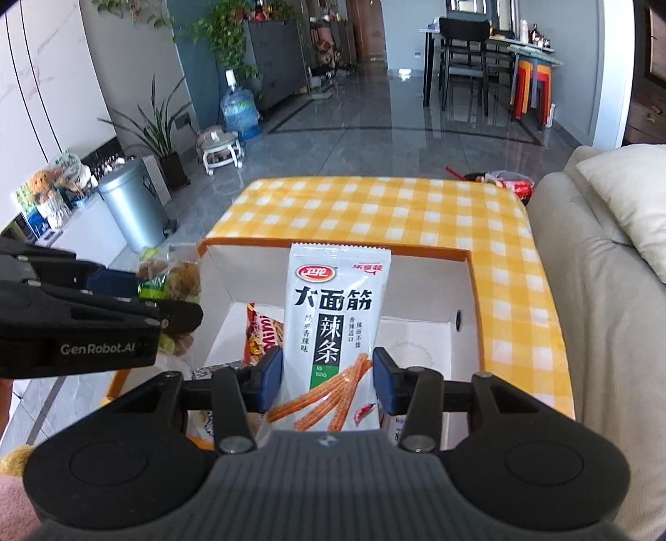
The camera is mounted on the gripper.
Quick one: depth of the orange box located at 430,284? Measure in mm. 310
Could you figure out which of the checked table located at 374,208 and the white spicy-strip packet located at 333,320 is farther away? checked table
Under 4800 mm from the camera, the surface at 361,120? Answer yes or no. yes
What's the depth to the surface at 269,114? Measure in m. 2.620
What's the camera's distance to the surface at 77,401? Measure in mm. 739
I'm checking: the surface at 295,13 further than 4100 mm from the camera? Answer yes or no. no
